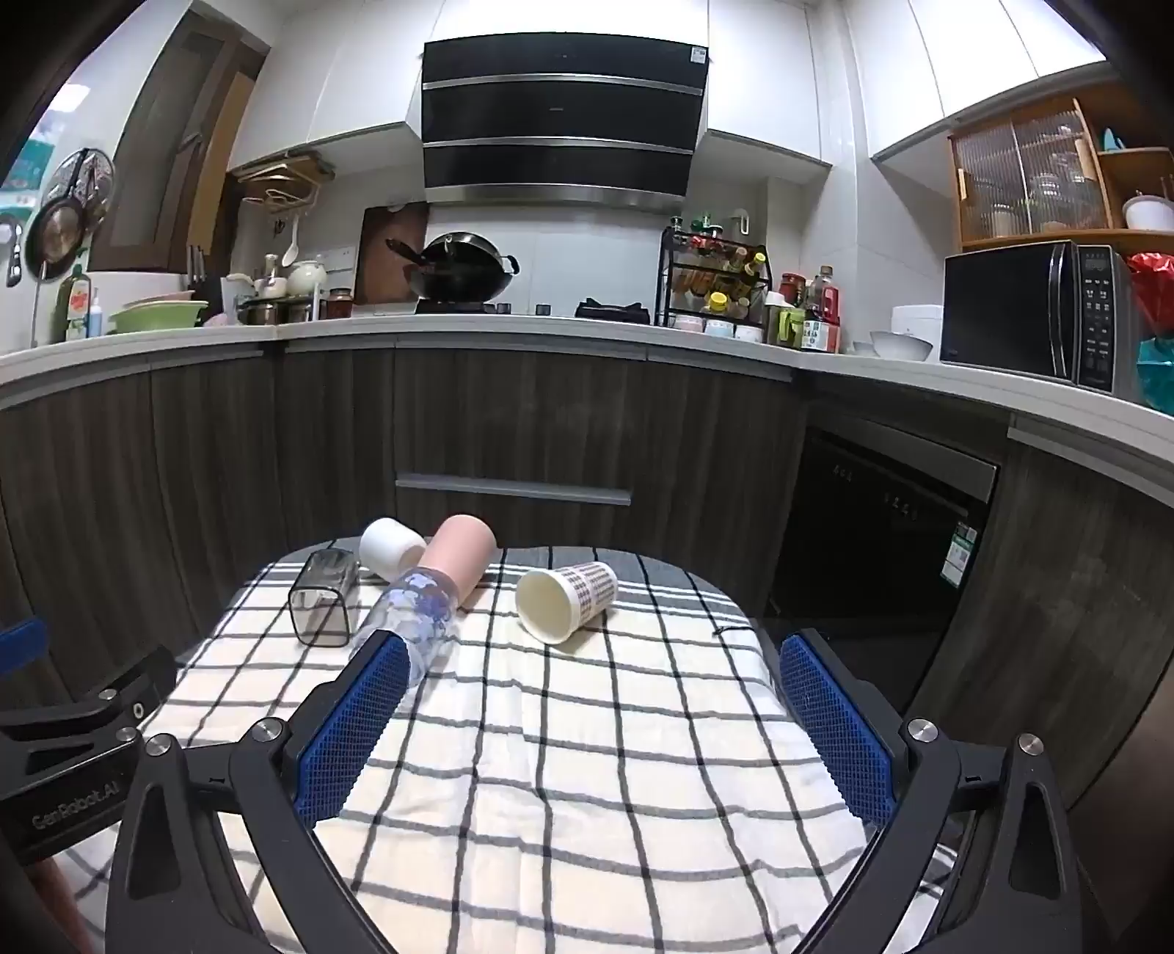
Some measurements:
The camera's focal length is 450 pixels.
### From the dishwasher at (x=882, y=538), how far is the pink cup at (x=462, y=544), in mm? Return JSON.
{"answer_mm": 656}

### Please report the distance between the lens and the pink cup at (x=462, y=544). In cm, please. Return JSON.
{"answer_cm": 46.2}

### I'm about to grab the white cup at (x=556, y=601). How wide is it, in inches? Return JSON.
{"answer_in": 2.4}

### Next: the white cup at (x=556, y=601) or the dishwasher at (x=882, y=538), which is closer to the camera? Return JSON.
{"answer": "white cup"}

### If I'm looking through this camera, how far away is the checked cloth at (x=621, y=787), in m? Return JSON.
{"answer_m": 0.259}

